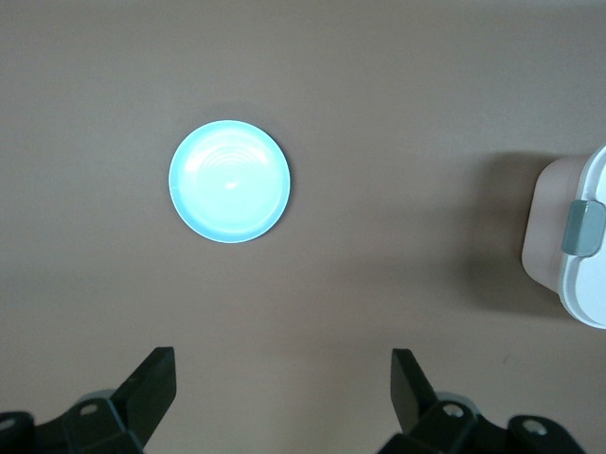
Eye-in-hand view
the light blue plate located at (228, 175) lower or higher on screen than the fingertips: higher
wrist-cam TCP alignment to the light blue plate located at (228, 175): 111 mm left / 113 mm up
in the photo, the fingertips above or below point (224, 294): below
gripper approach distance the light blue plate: 418 mm
